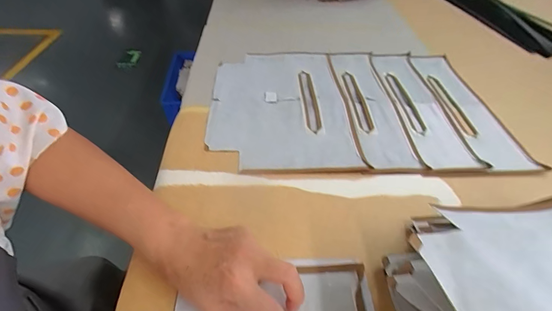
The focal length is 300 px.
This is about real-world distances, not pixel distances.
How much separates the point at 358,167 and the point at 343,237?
11.4cm

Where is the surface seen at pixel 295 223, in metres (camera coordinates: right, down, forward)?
(0.024, 0.084, 0.376)

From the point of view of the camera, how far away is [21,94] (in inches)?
12.28

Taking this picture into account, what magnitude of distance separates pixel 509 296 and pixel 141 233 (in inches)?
12.26

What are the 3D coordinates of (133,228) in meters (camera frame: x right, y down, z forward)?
(-0.142, 0.072, 0.302)

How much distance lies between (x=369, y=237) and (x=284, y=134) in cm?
20.0

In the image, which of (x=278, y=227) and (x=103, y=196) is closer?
(x=103, y=196)

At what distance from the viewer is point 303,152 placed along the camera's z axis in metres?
0.454

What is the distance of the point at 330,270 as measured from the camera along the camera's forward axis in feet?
1.070

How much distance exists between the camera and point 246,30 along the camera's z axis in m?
1.116

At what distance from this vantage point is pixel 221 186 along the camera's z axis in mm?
403

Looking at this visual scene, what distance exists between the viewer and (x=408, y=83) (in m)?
0.594

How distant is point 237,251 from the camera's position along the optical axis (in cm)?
28.2

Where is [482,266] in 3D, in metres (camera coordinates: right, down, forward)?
(0.160, 0.086, 0.236)

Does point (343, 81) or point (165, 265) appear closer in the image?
point (165, 265)

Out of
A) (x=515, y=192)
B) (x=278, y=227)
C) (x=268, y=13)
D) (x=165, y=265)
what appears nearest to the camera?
(x=165, y=265)

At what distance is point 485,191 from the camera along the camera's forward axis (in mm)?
427

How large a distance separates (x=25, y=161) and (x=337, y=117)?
0.412m

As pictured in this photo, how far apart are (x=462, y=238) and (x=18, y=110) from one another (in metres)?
0.437

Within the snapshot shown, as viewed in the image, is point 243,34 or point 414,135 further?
point 243,34

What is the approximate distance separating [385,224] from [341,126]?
0.179m

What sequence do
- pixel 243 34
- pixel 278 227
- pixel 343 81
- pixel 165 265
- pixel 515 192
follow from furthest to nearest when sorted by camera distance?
1. pixel 243 34
2. pixel 343 81
3. pixel 515 192
4. pixel 278 227
5. pixel 165 265

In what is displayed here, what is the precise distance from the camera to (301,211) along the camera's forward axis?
38.1 cm
